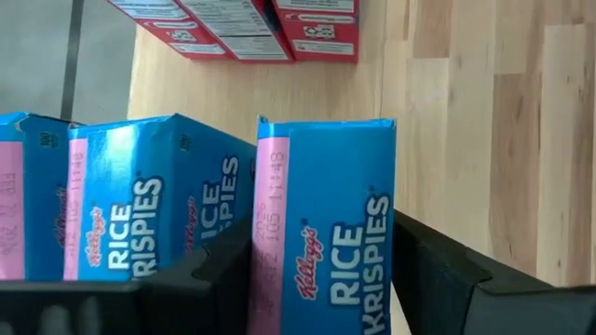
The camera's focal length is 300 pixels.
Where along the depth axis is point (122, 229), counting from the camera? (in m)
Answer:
0.087 m from the camera.
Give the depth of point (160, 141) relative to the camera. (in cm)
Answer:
Close to 9.1 cm.
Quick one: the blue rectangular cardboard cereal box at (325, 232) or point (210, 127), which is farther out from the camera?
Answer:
Point (210, 127) is more distant.
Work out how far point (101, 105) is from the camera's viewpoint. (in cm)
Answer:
It's roughly 143.7 cm from the lens.
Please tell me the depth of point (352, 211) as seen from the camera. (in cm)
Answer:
Around 7.3 cm.
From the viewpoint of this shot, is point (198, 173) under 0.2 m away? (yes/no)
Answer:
Yes.
